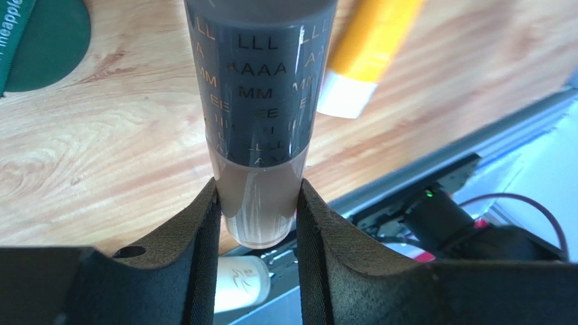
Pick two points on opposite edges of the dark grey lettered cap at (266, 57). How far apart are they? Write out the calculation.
Actual size ~ 2.9 cm
Opposite edges: (194, 57), (326, 57)
Size in pixels = 326 - 194 = 132 px
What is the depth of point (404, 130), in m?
0.32
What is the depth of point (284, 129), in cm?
8.8
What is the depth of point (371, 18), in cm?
18.5
